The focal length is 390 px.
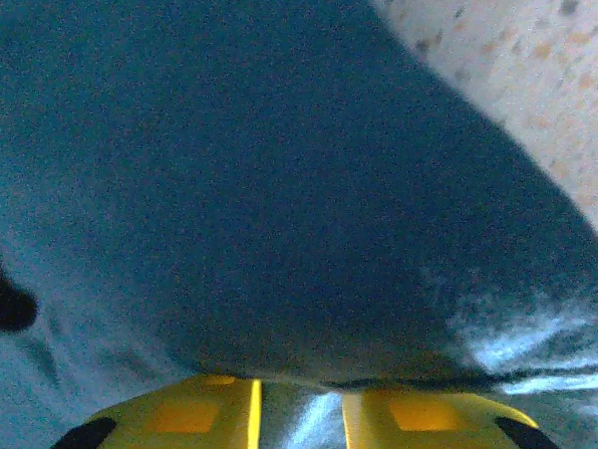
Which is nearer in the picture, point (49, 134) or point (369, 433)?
point (369, 433)

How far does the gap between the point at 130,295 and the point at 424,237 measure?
0.067m

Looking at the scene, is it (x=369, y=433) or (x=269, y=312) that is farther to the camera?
(x=269, y=312)

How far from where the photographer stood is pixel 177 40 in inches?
2.95

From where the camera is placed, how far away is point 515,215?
0.074 metres

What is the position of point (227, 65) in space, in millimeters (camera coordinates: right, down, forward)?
(-14, -30, 75)

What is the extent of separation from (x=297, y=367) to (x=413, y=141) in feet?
0.167

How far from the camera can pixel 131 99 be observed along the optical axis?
8.1 centimetres

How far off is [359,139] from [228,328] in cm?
4.8

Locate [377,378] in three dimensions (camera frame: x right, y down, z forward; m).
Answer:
(0.016, 0.031, 0.078)

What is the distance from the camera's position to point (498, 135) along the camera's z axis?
7.1cm

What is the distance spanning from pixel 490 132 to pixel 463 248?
22 mm

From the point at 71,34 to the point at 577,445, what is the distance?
0.481ft

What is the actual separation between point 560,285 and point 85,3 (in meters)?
0.107

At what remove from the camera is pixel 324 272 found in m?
0.079

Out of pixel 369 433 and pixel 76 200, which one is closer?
pixel 369 433

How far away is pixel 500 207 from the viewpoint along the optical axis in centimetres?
7.4

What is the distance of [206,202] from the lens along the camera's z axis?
82 millimetres

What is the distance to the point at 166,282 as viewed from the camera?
87mm

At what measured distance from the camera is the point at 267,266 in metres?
0.081

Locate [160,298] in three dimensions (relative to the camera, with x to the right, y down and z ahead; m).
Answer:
(-0.031, 0.017, 0.088)
